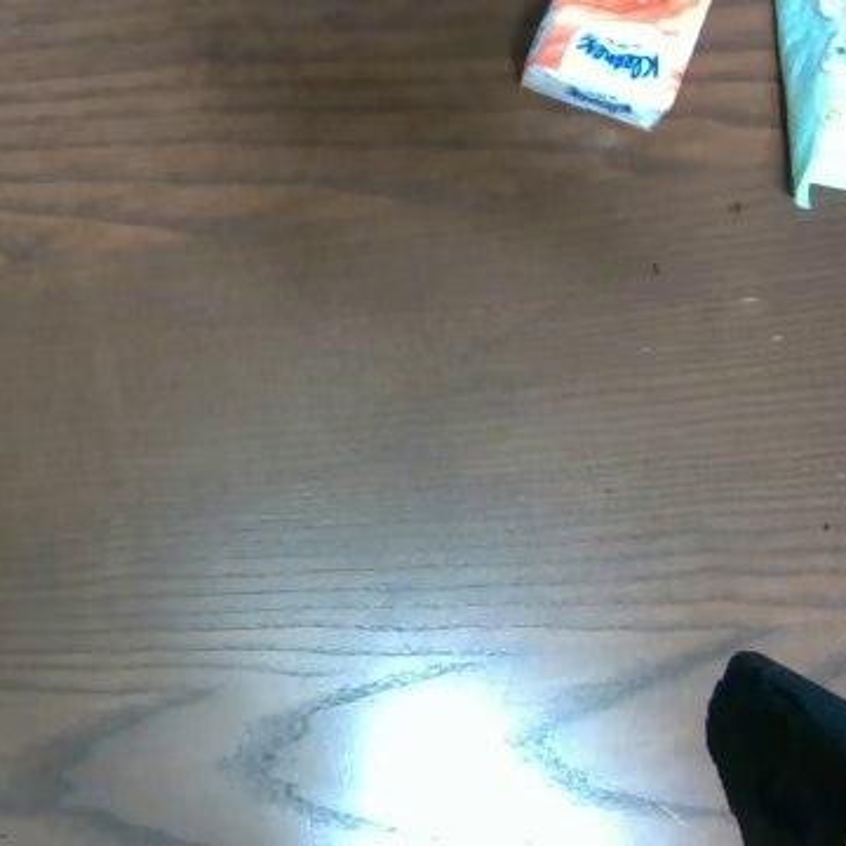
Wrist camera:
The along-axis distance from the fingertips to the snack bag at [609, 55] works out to 226 mm.
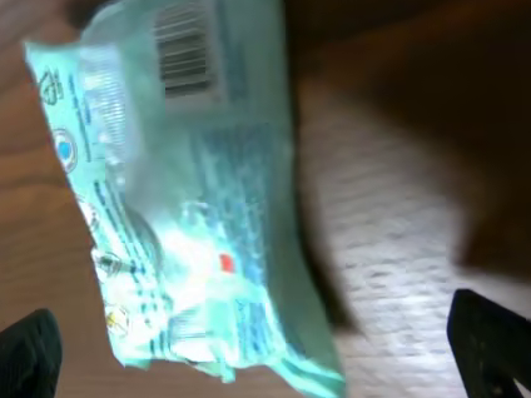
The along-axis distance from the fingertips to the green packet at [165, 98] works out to 27 mm.
